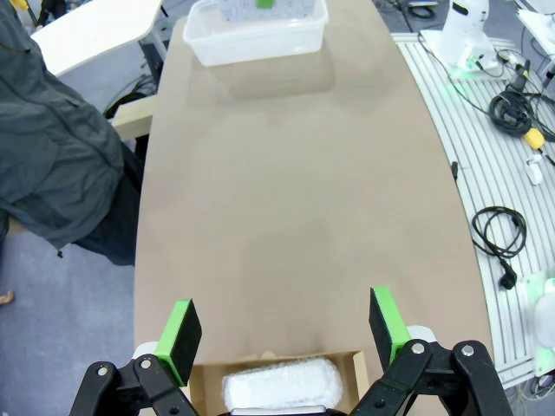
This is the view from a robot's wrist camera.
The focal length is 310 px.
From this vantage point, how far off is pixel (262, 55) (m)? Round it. about 0.67 meters
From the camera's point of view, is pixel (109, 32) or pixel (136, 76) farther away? pixel (136, 76)
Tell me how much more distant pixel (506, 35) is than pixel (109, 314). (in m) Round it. about 0.33 meters
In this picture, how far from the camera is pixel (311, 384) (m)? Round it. about 0.35 meters
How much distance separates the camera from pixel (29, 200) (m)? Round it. about 0.47 meters
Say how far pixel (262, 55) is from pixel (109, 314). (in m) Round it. about 1.45 meters
